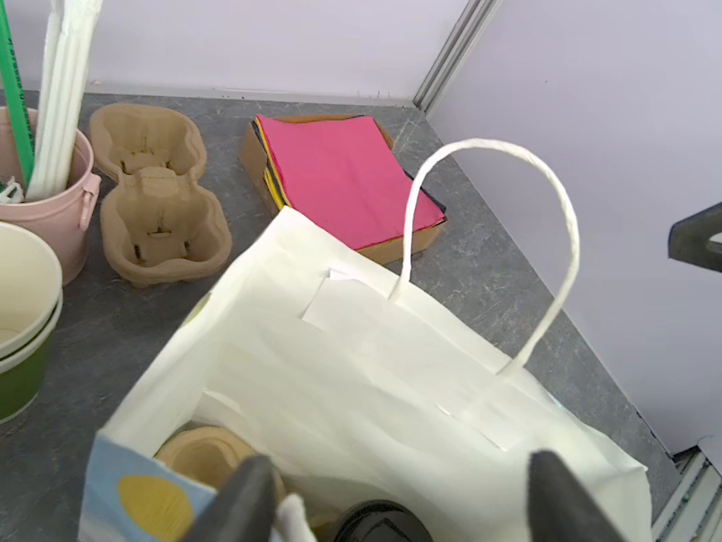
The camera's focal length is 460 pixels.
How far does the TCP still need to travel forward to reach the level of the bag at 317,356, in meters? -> The bag at 317,356 is 0.135 m ahead.
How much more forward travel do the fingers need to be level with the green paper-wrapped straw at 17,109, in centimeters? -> 29.1 cm forward.
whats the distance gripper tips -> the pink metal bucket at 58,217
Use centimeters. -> I estimate 35.6 cm.
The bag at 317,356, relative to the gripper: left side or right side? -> From what I can see, left.
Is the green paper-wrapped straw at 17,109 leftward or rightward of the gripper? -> I'm going with left.
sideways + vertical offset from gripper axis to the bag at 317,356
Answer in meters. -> Aligning the claw with the bag at 317,356 in the tool frame takes 0.038 m left and 0.088 m down.
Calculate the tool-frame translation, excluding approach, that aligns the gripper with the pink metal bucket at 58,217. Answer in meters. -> The gripper should go 0.245 m left and 0.064 m down.
